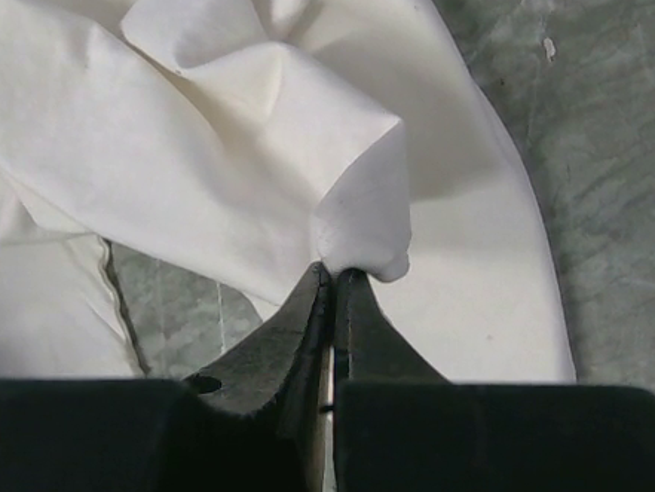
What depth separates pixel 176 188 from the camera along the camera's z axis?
8.67 inches

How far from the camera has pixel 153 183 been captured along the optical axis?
0.736ft

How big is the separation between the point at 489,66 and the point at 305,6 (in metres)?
0.076

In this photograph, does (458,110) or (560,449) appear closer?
(560,449)

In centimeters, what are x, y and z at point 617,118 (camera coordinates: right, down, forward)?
(10.9, -4.8, 21.2)

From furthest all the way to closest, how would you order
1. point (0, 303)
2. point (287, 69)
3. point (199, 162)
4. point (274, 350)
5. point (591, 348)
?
point (0, 303) > point (591, 348) > point (199, 162) > point (287, 69) > point (274, 350)

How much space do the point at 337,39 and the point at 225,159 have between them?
0.066 meters

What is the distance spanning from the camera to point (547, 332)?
0.237 m

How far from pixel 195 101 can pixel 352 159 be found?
0.077m

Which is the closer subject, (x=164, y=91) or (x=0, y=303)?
(x=164, y=91)

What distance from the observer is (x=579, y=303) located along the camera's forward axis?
235mm

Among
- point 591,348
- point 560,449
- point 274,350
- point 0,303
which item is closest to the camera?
point 560,449

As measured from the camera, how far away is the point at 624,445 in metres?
0.032

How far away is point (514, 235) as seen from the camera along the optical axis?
0.755 feet

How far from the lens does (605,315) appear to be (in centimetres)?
23.2

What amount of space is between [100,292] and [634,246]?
0.281 m

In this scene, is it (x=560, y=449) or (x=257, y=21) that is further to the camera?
(x=257, y=21)

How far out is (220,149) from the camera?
0.721 feet

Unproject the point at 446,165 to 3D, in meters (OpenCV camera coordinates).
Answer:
(0.048, -0.032, 0.231)

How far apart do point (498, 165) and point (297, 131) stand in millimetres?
82

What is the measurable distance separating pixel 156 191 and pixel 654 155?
18.8 cm

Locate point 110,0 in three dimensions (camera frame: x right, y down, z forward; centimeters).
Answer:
(-9.5, -10.8, 25.3)

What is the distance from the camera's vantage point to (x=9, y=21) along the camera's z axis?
9.41 inches
